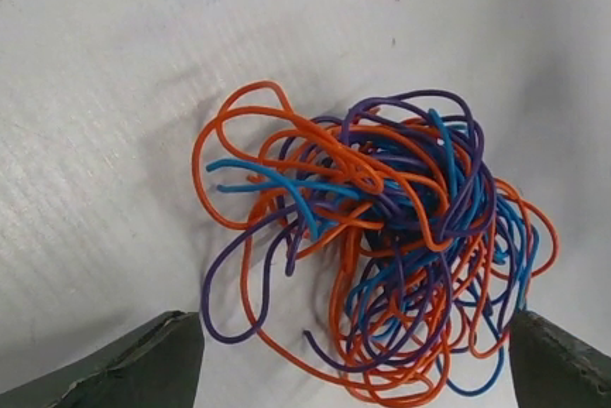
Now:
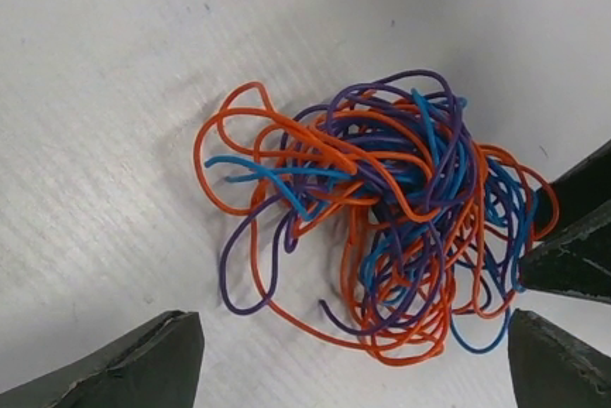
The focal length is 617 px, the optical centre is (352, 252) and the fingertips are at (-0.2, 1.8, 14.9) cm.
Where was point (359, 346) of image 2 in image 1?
[345, 383]
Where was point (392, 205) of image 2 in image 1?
[400, 231]
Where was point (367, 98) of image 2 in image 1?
[373, 115]
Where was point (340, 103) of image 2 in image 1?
[351, 116]
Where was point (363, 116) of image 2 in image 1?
[374, 132]
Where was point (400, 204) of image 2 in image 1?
[416, 228]
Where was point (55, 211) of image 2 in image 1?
[20, 205]
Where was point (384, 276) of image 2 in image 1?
[376, 308]
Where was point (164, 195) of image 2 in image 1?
[148, 200]
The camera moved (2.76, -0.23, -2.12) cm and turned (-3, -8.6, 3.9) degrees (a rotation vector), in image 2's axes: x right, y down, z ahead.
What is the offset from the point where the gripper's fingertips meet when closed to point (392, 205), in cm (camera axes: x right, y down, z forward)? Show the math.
Match in image 1: (400, 231)
Lens distortion: small
Corrected for the turn = (400, 231) rotated by (3, 8.6, -3.9) degrees = (493, 191)
Parallax in x = 493 - 392 = 101 px
Pixels from centre = 493 - 352 = 141 px
Depth = (focal length * move right - pixels from centre * move ahead) / parallax = (617 * 2.76 - 141 * (-2.12)) / 101 = (1702.92 - (-298.92)) / 101 = 2001.84 / 101 = 19.8 cm
Right of the camera = (x - centre x) * depth / focal length = (392 - 352) * 19.8 / 617 = 1.3 cm
Down from the camera = (y - centre y) * depth / focal length = (205 - 252) * 19.8 / 617 = -1.5 cm
Offset = (right, down, depth) - fingertips = (1.3, -1.5, 19.8) - (-0.2, 1.8, 14.9) = (1.5, -3.3, 4.9) cm
Would the fingertips close on that exact spot? no
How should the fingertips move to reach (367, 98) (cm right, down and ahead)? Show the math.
Match in image 1: (373, 115)
Lens distortion: small
Corrected for the turn = (373, 115) rotated by (3, 8.6, -3.9) degrees = (457, 74)
Parallax in x = 457 - 367 = 90 px
Pixels from centre = 457 - 352 = 105 px
Depth = (focal length * move right - pixels from centre * move ahead) / parallax = (617 * 2.76 - 105 * (-2.12)) / 90 = (1702.92 - (-222.6)) / 90 = 1925.52 / 90 = 21.4 cm
Right of the camera = (x - centre x) * depth / focal length = (367 - 352) * 21.4 / 617 = 0.5 cm
Down from the camera = (y - centre y) * depth / focal length = (98 - 252) * 21.4 / 617 = -5.3 cm
Offset = (right, down, depth) - fingertips = (0.5, -5.3, 21.4) - (-0.2, 1.8, 14.9) = (0.7, -7.1, 6.5) cm
Would the fingertips close on that exact spot? no
